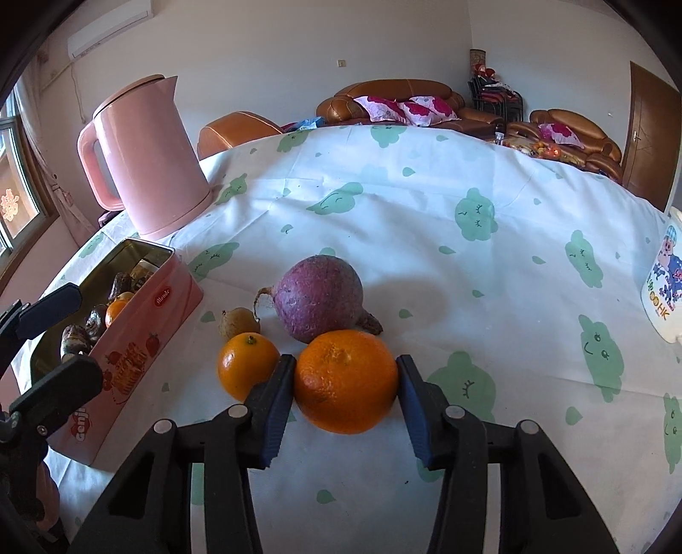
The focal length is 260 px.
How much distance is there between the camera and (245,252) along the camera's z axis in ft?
0.76

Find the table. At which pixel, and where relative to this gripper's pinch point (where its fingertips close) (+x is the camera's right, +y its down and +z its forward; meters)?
[426,222], offset (0.075, -0.102, 0.096)

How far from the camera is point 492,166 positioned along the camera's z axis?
21.6 cm

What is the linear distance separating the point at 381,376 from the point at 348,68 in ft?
9.93

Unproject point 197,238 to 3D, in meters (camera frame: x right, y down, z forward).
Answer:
(-0.171, -0.065, 0.267)

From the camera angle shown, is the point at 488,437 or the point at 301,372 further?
the point at 301,372

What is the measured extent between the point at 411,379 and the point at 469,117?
3378 mm

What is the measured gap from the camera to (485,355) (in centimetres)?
13.1

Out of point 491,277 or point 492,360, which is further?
point 491,277

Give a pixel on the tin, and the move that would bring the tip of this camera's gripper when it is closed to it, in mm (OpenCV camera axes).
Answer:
(141, 337), offset (-148, -5, 17)

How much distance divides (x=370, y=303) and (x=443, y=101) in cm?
313.2

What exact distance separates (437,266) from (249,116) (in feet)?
4.56

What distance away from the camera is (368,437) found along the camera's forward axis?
0.11 metres

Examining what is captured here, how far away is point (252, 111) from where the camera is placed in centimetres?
184.3

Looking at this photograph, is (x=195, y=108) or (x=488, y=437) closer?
(x=488, y=437)

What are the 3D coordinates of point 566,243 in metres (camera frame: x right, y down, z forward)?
(0.218, -0.049, 0.184)

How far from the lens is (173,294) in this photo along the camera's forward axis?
16.8cm

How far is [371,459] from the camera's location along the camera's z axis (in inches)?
4.09

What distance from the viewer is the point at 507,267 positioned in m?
0.17
